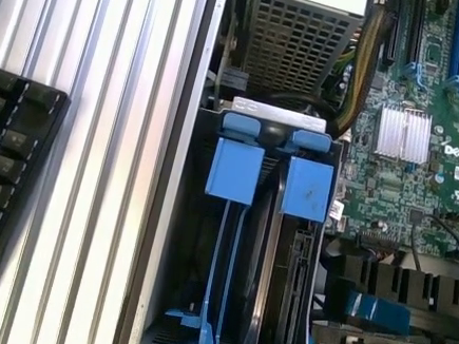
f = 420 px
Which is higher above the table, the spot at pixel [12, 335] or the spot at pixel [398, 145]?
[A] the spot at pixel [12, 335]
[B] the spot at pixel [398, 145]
B
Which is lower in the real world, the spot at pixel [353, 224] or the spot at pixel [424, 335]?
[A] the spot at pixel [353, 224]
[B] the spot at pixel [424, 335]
A
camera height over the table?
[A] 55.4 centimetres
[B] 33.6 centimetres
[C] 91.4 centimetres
B
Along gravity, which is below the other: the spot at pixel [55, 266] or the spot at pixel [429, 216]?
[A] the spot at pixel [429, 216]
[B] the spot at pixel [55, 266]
B
